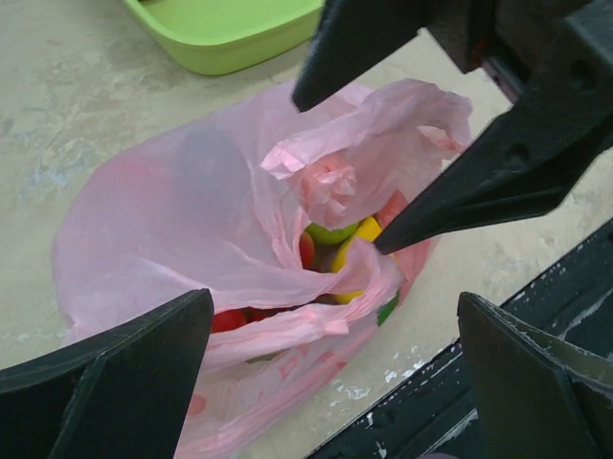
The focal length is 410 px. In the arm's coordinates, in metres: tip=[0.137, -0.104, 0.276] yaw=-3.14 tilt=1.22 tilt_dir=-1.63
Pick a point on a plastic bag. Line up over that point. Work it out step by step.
Plastic bag: pixel (194, 207)
Going straight down, the gripper lands at: (293, 358)
Offset right in the image ≈ -0.087 m
Offset up in the image ≈ 0.101 m
Image right, in the arm's axes = (cos(yaw), sin(yaw)) = (cos(-3.14), sin(-3.14)) = (-1.000, -0.002)
Image up, in the arm's axes = (-sin(yaw), cos(yaw)) = (0.002, -1.000)
Move = offset right × image right + offset up × image up = -0.087 × (-1.000, -0.002) + 0.101 × (0.002, -1.000) = (0.087, -0.101) m
New position = tip + move = (0.137, -0.104) + (0.087, -0.101) = (0.224, -0.205) m
Length of the move = √(0.087² + (-0.101)²) = 0.133 m
Lined up to begin with (within 0.02 m)? 0.133 ≥ 0.02, so no
